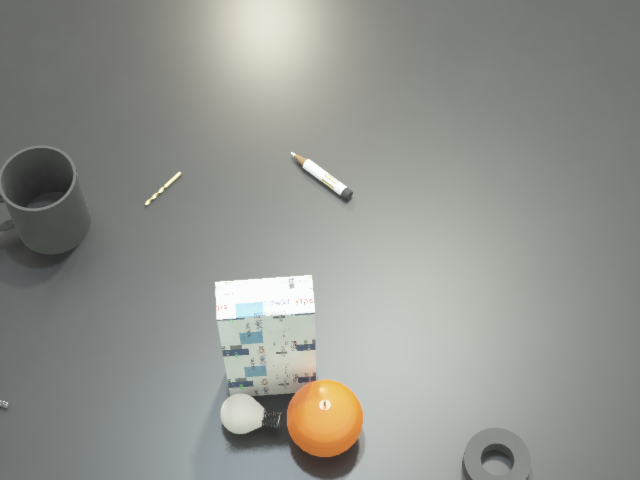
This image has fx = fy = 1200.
which one closer to camera, the box at (267, 334) or the marker at (324, 177)? Answer in a sentence. I'd say the box.
Guess how far the bulb at (247, 414) is from the lens. In centimetres, please. Answer in a sentence. I'd estimate 115 centimetres.
I need the actual distance from the marker at (324, 177) to the box at (267, 334), not the on-screen one. In centimetres, please. Tell me briefly. Around 29 centimetres.
Please determine how far apart the bulb at (247, 414) and pixel (239, 277) are. In centimetres, please. Answer in a sentence. I'd say 17 centimetres.
What's the depth to pixel (634, 68) (centimetres)? Answer in a sentence. That's 139 centimetres.
Depth of pixel (369, 69) from the viewer (centimetres)? Answer in a sentence. It's about 139 centimetres away.
How far away does pixel (61, 393) sit from the point where this was shot (centimetres)? Answer in a sentence. The camera is 119 centimetres from pixel (61, 393).
